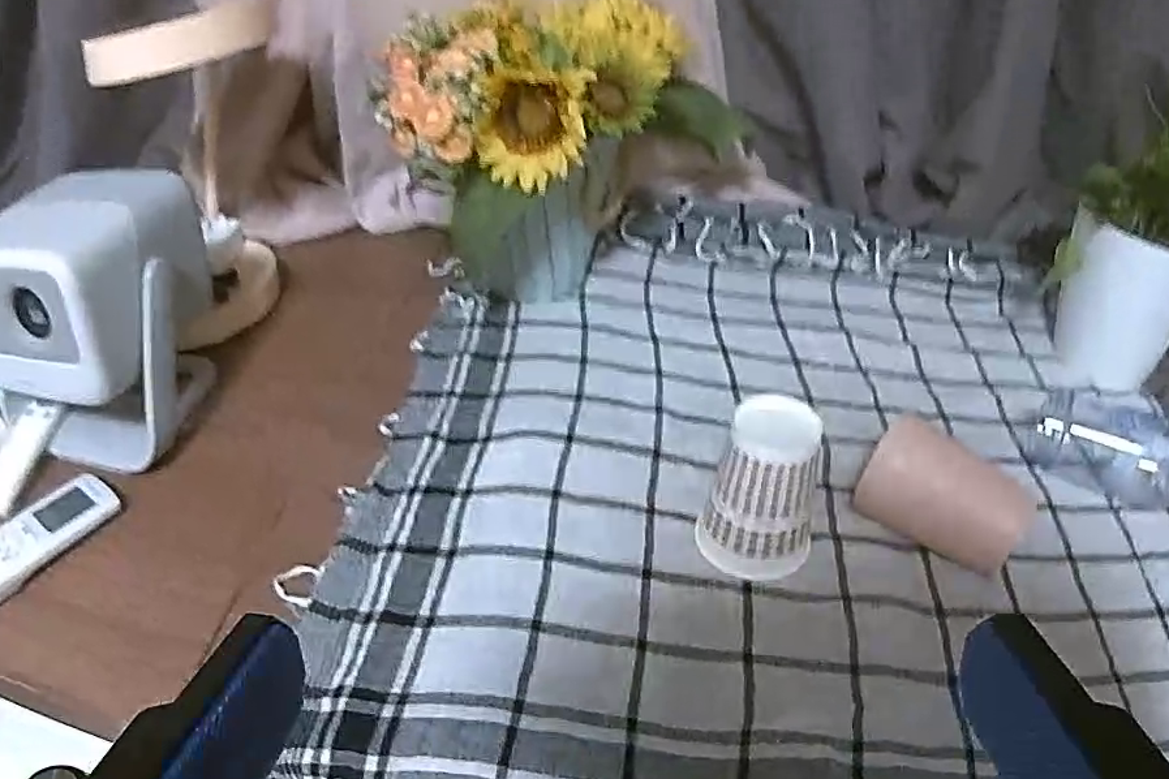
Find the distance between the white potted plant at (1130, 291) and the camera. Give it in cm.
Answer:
59.9
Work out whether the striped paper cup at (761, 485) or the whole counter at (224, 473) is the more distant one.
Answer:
whole counter
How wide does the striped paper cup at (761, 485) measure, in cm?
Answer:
6.0
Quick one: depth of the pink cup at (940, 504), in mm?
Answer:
457
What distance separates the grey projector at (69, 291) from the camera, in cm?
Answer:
39.6
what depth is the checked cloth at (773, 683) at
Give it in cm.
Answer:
40.2
